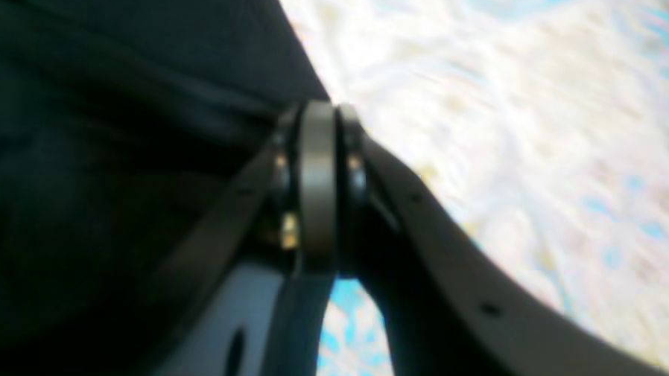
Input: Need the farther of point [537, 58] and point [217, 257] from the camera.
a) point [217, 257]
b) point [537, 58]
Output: b) point [537, 58]
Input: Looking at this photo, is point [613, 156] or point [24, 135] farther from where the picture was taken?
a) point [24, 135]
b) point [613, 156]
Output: b) point [613, 156]
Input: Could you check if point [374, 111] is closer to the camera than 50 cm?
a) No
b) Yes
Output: b) Yes
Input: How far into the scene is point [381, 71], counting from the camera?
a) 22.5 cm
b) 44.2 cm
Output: a) 22.5 cm
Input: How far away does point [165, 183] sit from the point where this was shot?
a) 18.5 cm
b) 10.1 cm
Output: a) 18.5 cm
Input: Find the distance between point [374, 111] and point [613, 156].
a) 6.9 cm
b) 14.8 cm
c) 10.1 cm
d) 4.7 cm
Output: b) 14.8 cm
